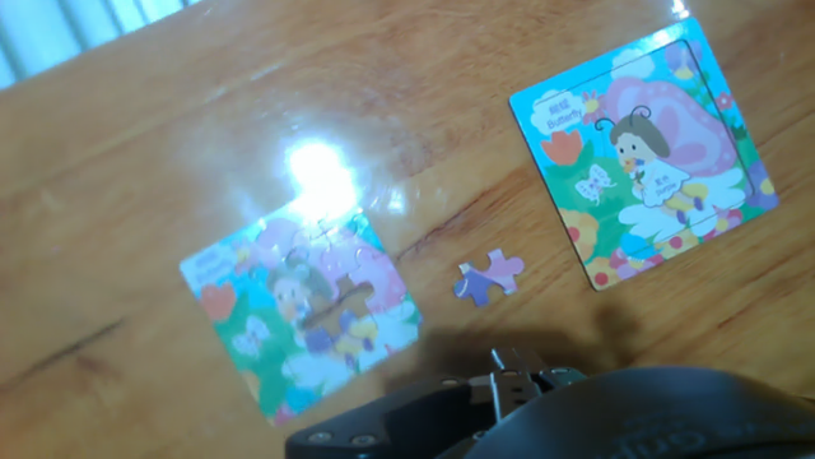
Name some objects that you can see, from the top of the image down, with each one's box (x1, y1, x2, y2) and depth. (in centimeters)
- butterfly jigsaw puzzle: [509, 19, 778, 289]; 40.4 cm
- butterfly jigsaw puzzle: [181, 201, 422, 425]; 38.2 cm
- purple pink puzzle piece: [455, 249, 525, 307]; 39.2 cm

